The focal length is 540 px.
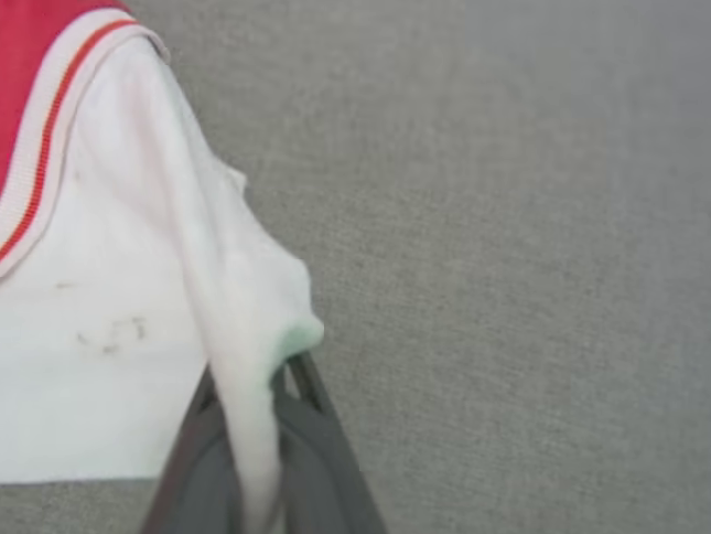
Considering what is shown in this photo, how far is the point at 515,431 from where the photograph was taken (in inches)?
7.99

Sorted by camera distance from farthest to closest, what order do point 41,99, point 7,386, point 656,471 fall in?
point 656,471 > point 41,99 > point 7,386

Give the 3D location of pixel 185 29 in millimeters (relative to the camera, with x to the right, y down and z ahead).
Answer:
(-70, -98, 217)

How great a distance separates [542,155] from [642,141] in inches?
2.28

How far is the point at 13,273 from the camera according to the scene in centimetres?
15.5

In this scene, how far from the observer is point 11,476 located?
0.14m

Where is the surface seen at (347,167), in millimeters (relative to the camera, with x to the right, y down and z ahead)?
(-4, -39, 217)

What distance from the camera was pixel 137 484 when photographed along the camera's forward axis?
15.6cm

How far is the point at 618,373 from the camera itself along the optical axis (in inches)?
8.90

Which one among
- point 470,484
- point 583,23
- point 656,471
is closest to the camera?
point 470,484

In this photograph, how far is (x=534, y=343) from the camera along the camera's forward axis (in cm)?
21.8

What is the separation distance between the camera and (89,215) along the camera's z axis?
16.0 centimetres

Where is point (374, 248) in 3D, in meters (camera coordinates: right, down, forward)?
(0.006, -0.007, 0.208)

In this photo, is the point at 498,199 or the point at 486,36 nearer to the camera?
the point at 498,199

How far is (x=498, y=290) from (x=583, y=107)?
0.359ft

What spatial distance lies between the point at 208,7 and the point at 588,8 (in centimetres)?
19.9

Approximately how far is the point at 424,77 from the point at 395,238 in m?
0.08

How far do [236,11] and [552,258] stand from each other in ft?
0.55

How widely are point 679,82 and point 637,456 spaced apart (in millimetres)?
196

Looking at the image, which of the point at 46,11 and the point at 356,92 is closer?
the point at 46,11

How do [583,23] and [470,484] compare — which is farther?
[583,23]

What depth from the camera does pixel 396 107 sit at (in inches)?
9.28

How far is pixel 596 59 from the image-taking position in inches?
11.44
